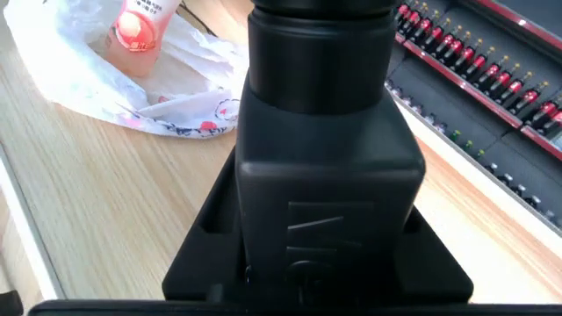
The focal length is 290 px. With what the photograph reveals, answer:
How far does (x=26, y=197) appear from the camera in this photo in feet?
0.688

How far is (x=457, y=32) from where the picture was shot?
186.7 cm

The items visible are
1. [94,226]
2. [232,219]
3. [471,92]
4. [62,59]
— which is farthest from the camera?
[471,92]

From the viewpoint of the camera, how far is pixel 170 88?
1.383 feet

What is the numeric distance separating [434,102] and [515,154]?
0.579m

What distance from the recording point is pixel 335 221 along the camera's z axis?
6.3cm

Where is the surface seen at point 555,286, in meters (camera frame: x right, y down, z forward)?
(0.421, 0.192, 0.430)

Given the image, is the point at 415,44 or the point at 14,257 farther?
the point at 415,44

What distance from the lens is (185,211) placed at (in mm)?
284

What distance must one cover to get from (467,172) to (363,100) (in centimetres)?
40.4

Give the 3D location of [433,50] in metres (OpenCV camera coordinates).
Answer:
(1.065, -0.753, 1.938)

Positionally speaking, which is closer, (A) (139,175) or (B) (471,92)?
(A) (139,175)

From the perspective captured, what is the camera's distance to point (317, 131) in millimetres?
62

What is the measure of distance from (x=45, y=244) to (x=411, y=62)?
7.457 feet

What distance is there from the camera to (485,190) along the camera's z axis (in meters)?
0.384

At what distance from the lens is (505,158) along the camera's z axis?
178.0 centimetres

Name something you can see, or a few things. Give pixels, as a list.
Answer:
- bag (176, 96)

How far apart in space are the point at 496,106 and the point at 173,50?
6.505ft
